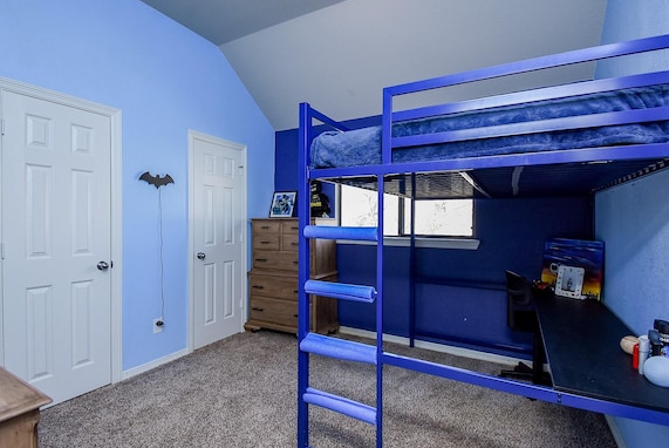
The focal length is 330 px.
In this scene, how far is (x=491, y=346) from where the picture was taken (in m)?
3.02

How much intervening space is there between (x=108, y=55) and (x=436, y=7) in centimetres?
255

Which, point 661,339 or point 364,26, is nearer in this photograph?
point 661,339

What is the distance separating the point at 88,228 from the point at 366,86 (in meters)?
2.71

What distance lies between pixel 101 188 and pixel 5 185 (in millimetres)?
545

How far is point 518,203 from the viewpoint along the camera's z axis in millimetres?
2955

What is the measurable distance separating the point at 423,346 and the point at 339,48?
3007 mm

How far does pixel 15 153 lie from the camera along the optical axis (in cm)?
207

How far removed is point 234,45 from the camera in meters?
3.43

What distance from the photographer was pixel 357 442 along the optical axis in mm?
1881

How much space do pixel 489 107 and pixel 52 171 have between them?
8.74ft

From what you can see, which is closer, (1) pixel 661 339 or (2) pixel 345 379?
(1) pixel 661 339

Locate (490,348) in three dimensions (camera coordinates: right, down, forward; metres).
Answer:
(1.44, 1.15, 3.03)

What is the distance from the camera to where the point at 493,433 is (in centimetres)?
197

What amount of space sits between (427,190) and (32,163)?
9.41ft

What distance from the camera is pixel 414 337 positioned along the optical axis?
3344 mm

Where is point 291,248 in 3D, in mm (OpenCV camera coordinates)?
(-466, 262, 3586)

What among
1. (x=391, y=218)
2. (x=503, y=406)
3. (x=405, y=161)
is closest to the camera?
(x=405, y=161)

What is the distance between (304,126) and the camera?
157 centimetres

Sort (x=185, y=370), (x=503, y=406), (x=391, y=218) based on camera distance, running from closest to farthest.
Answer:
(x=503, y=406) < (x=185, y=370) < (x=391, y=218)

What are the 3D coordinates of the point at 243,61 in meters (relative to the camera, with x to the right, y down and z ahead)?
(-0.98, -1.74, 3.58)

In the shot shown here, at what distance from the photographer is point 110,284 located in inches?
101

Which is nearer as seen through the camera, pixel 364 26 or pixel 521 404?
pixel 521 404
